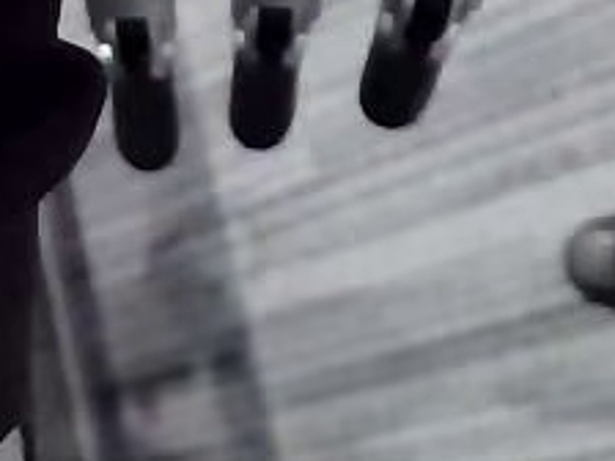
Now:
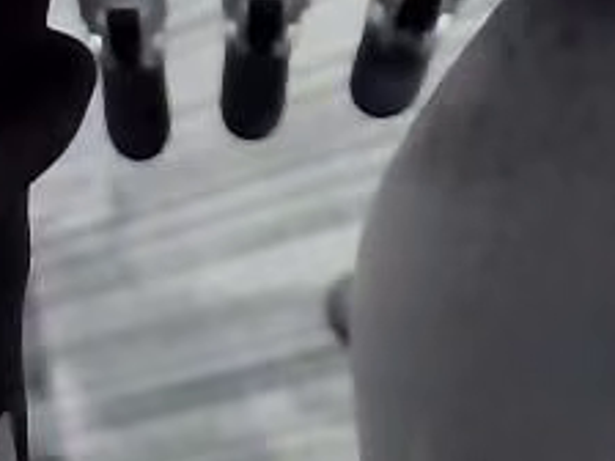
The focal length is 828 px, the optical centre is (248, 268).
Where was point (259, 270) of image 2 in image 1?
[479, 227]
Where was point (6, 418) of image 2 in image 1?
on the gripper
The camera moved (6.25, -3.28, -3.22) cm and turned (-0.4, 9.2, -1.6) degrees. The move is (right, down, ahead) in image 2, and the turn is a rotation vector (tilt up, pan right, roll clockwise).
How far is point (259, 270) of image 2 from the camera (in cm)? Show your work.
Same point in image 1: (479, 227)
Lens distortion: small
Corrected for the turn = (479, 227) rotated by (0.4, -9.2, 1.6) degrees = (342, 227)
Disparity in x = 342 - 259 = 83 px
Pixels from centre = 342 - 248 = 94 px
Depth = (focal length × move right - pixels from centre × move ahead) / disparity = (828 × 6.25 - 94 × (-3.22)) / 83 = (5175 - (-302.68)) / 83 = 5477.68 / 83 = 66.0 cm
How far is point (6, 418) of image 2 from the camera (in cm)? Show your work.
Same point in image 1: it moves with the camera, so can't triangulate
Depth ≈ 7.5 cm
